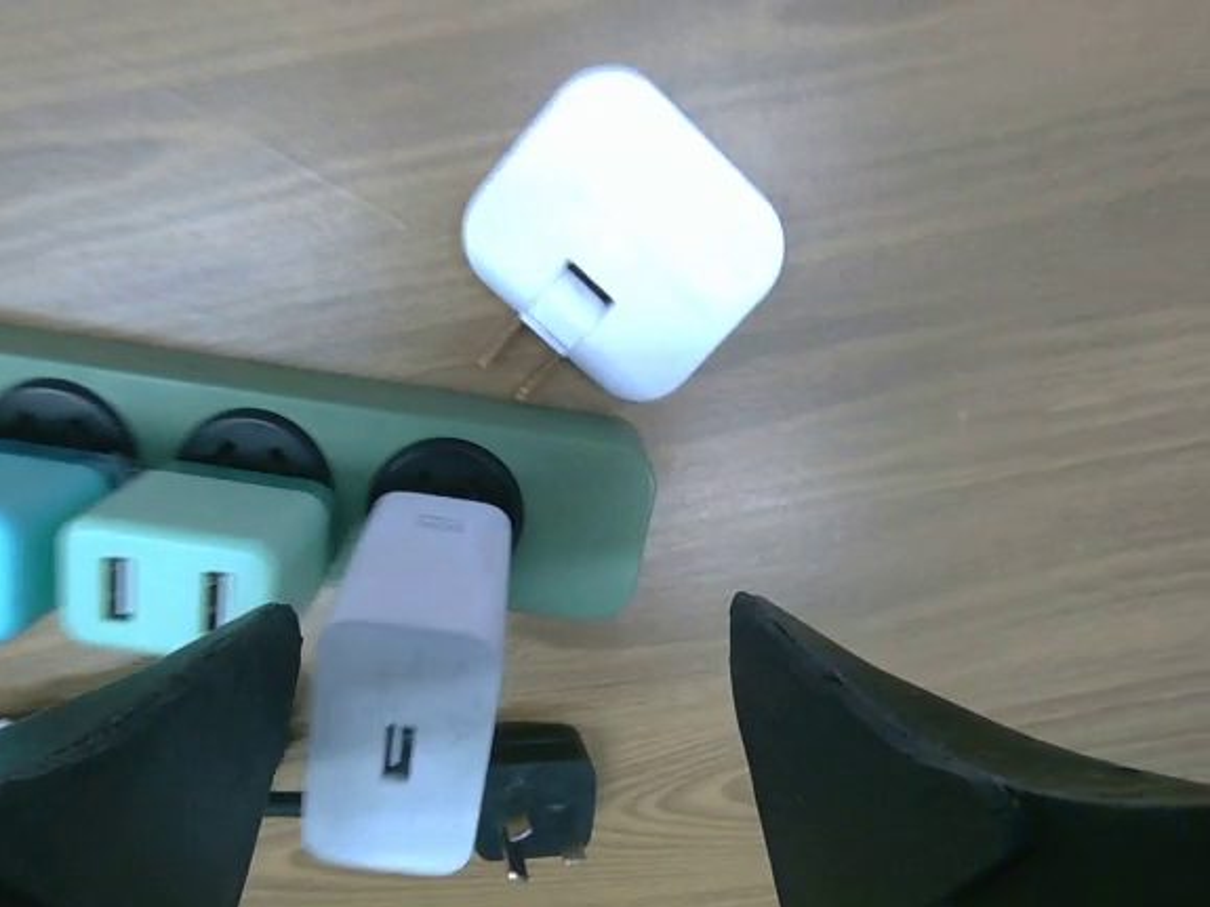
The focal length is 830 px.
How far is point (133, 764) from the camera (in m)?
0.090
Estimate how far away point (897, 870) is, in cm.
8.0
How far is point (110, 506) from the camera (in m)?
0.152
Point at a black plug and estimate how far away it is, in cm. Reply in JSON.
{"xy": [539, 804], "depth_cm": 23.2}
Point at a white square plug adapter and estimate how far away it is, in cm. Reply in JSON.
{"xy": [623, 236], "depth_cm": 19.0}
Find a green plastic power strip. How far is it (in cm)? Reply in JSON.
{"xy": [581, 468], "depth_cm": 19.4}
